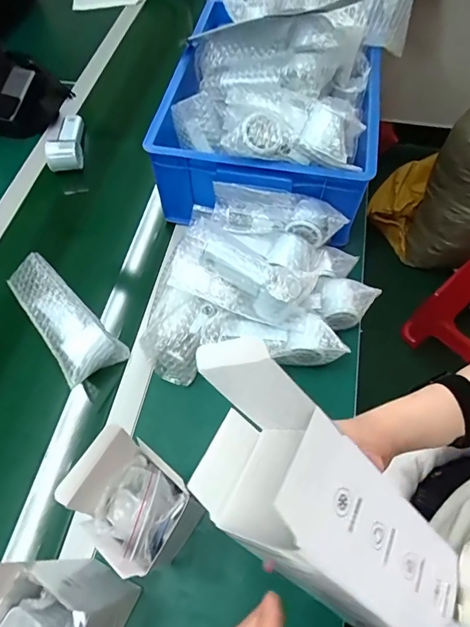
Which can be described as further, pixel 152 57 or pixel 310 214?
pixel 152 57

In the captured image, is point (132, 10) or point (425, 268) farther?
point (425, 268)

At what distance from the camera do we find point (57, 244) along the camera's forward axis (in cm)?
165.6

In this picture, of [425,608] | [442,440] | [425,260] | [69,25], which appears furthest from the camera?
[425,260]

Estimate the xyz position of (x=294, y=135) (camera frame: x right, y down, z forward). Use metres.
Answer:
(0.083, -0.248, 0.578)

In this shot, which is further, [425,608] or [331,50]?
[331,50]

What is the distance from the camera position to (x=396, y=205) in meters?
1.721

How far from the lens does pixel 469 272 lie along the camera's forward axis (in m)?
1.136

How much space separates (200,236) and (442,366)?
1.096 m

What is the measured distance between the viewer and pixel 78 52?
114.8 cm

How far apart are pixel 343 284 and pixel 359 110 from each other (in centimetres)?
32.1

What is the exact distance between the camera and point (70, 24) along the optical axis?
3.658 feet

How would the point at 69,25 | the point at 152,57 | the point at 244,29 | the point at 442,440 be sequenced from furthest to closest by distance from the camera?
the point at 152,57 → the point at 69,25 → the point at 244,29 → the point at 442,440

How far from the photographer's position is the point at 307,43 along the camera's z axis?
620 millimetres

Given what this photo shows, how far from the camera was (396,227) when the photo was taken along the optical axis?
1.613 meters

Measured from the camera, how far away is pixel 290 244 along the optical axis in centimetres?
60.1

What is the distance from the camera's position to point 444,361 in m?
1.349

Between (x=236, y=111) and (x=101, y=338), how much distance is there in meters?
0.381

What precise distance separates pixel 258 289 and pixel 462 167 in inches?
44.95

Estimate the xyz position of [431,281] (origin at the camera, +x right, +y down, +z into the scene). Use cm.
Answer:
(75.8, -12.5, 159.4)

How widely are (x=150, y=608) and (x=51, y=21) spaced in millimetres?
1345

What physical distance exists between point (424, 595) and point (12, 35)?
140.9cm

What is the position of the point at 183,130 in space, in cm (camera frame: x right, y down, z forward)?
(-8.4, -29.8, 67.4)
